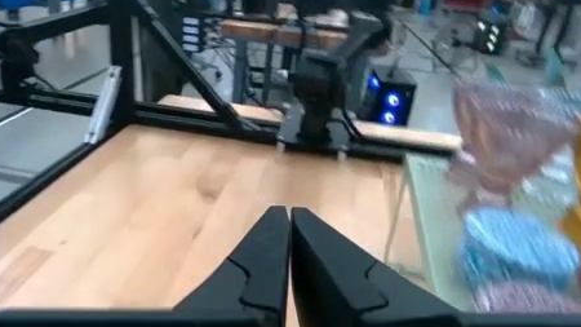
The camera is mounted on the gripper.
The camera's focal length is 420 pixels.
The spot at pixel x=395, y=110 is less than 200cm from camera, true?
no

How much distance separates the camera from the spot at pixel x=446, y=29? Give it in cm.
498.2cm

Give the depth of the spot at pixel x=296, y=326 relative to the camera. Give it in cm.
39.8cm

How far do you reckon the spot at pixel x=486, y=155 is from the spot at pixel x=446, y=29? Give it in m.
5.173m

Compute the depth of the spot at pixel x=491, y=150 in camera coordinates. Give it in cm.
32.4cm

